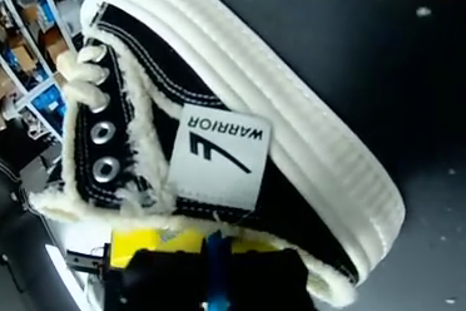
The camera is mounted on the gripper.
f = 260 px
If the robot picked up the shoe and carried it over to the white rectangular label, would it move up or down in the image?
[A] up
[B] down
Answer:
B
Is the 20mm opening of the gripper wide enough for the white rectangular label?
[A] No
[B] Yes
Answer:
A
